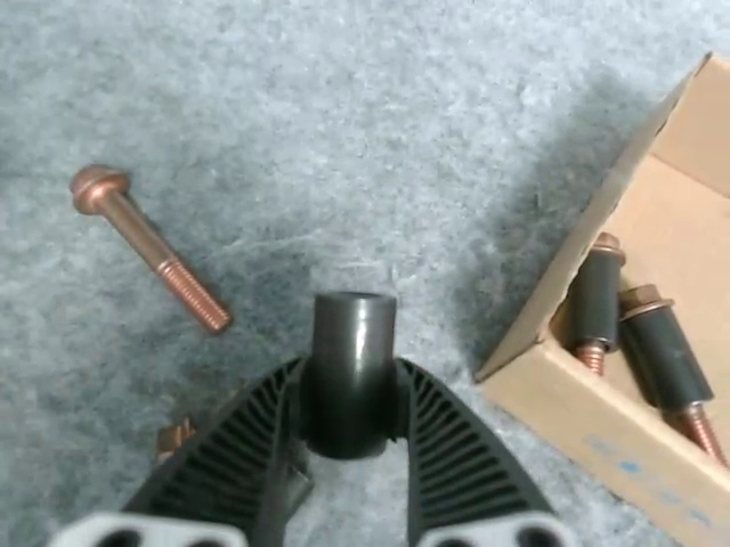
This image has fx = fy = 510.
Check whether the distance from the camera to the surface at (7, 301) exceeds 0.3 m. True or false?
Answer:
false
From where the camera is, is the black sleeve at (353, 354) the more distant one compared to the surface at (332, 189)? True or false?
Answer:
false
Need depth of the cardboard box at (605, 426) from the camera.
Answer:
roughly 13.9 cm
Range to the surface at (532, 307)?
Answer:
roughly 17.1 cm
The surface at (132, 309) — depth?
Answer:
roughly 16.9 cm
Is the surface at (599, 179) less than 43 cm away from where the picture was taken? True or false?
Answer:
true
